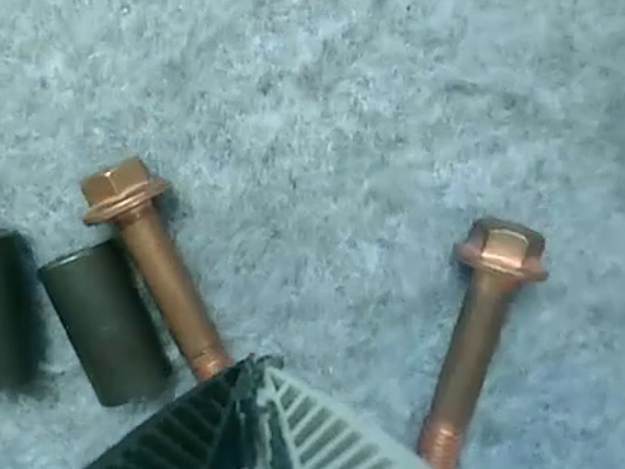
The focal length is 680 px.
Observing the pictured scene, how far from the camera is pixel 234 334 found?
159mm

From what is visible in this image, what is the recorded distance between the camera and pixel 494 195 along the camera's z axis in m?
0.16

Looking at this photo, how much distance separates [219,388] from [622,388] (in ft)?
0.33

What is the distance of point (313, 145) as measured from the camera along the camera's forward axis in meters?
0.15

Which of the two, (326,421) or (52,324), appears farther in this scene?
(52,324)

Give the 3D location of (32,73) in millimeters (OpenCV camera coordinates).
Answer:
(-62, -36, 152)

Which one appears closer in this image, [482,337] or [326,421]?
[326,421]

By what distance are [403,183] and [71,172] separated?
0.08m

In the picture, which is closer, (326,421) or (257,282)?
(326,421)

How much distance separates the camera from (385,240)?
15.7cm

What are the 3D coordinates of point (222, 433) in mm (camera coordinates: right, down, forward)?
(-15, 33, 110)

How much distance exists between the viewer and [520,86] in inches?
6.09

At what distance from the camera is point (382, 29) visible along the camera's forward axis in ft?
0.50

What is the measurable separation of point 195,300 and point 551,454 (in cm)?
9.3

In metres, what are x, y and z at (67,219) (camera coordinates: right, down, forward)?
(-0.057, -0.003, 0.155)

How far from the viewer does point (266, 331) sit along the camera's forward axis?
159 millimetres

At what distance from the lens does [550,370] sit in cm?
16.1

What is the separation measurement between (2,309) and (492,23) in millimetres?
123

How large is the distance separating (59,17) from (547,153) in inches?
4.41

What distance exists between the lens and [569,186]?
157mm

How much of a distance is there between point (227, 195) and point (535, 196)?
0.229 ft
